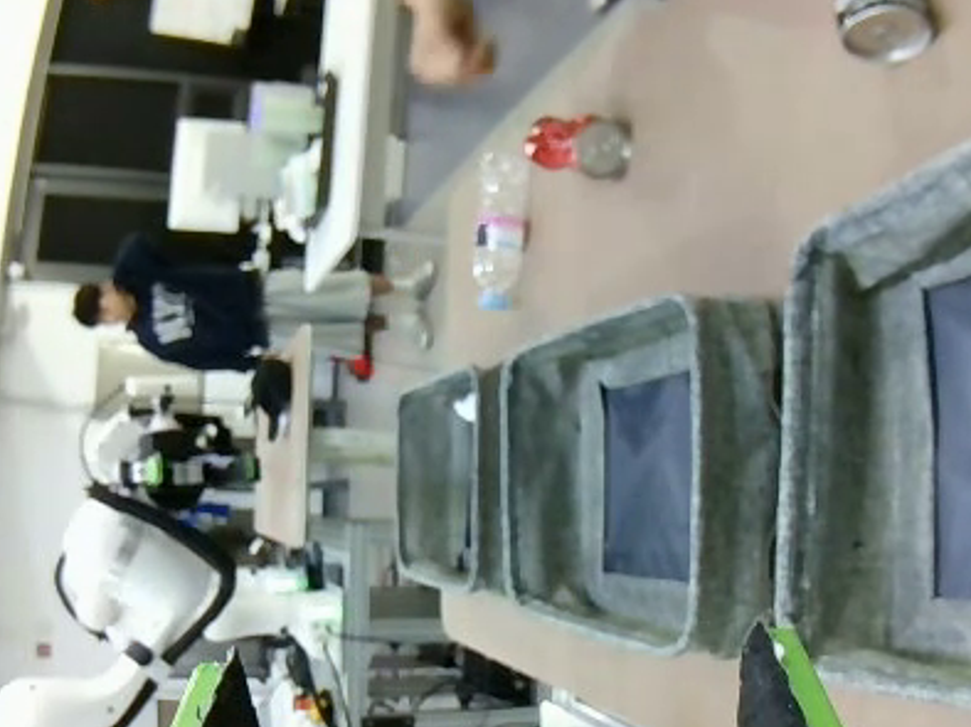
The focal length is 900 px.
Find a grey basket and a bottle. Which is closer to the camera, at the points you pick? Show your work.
Grey basket: pixel (715, 341), depth ≈ 51.5 cm
Bottle: pixel (503, 173), depth ≈ 94.2 cm
Depths: 51.5 < 94.2
Answer: grey basket
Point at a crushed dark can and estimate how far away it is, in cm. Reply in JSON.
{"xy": [881, 3], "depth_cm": 39.9}
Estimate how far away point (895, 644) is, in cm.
41.4
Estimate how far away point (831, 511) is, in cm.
43.1
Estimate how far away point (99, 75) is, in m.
5.11
